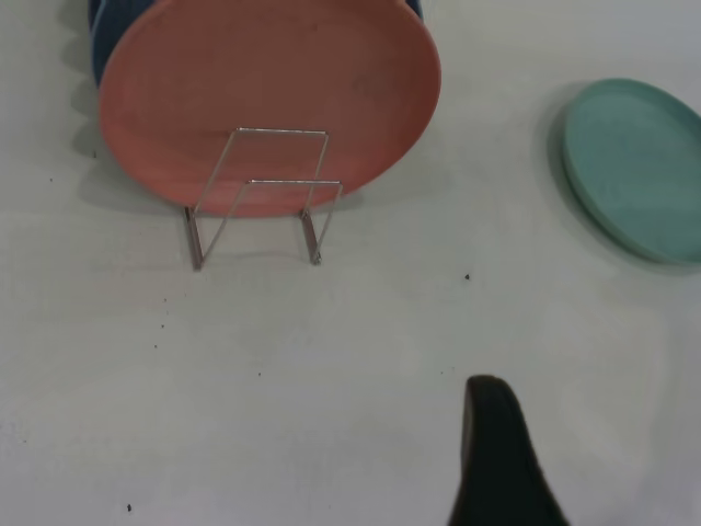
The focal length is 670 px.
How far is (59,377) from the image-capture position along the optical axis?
1.286 feet

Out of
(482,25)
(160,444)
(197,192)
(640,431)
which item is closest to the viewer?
(160,444)

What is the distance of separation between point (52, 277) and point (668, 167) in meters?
0.548

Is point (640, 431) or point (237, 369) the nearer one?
point (237, 369)

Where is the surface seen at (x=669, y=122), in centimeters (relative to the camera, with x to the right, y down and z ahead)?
(30.9, -14.8, 67.3)

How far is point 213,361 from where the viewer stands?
0.426 meters

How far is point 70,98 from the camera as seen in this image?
0.467 m

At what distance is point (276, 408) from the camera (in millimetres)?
428

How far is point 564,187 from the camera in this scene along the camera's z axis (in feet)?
1.959

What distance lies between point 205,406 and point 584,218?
365mm

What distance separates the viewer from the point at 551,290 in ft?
1.785

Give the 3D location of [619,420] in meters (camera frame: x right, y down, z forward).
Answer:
(0.198, 0.114, 0.514)

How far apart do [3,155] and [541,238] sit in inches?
15.93

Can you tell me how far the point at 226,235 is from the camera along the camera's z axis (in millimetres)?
465

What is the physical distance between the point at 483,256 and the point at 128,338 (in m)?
0.274

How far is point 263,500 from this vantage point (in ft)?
1.320

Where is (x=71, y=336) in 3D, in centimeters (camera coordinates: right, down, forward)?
(-17.1, 3.9, 40.3)

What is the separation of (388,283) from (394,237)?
0.132 ft

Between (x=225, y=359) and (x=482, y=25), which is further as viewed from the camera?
(x=482, y=25)

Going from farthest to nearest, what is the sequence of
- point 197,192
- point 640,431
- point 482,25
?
point 482,25, point 640,431, point 197,192

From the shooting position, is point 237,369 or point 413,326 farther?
point 413,326

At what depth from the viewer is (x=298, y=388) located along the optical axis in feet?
1.435

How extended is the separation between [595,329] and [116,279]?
36.5cm
